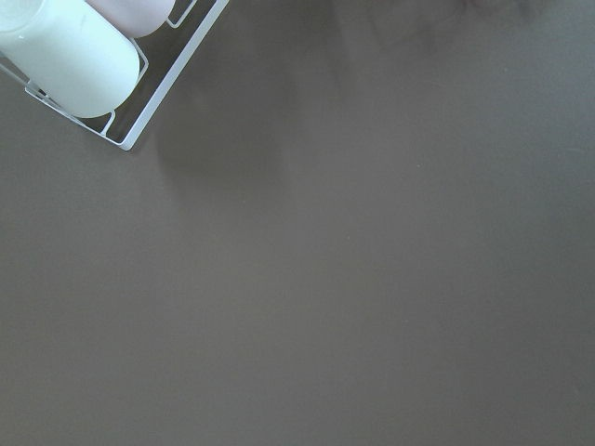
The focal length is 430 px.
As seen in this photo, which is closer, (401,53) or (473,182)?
(473,182)

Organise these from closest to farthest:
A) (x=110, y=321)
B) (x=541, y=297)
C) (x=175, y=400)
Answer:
(x=541, y=297) → (x=175, y=400) → (x=110, y=321)

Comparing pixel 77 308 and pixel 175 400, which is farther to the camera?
pixel 77 308

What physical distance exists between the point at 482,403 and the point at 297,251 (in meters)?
0.185

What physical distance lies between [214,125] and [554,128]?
299mm

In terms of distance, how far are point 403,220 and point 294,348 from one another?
140mm

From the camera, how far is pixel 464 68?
386 mm

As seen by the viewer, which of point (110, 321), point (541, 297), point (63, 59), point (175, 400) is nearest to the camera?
point (63, 59)

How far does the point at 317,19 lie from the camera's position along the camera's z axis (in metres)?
0.418

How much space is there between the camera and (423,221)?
0.362 meters

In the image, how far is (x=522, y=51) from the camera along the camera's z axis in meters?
0.381

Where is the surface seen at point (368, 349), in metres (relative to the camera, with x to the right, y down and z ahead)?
(0.057, 0.100, 0.346)

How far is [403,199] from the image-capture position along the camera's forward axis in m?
0.368

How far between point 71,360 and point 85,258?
9.1cm

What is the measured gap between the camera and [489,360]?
0.332m

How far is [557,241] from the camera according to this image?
343 millimetres

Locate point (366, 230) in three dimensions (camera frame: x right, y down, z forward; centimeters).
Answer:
(5.8, 0.5, 36.7)

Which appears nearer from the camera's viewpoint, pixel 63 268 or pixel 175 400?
pixel 175 400

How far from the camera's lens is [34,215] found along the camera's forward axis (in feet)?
1.371

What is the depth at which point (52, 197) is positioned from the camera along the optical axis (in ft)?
1.375

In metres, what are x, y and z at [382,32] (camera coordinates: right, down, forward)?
(0.079, -0.181, 0.405)

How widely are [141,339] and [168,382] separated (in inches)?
1.73

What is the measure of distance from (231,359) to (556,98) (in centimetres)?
35.2
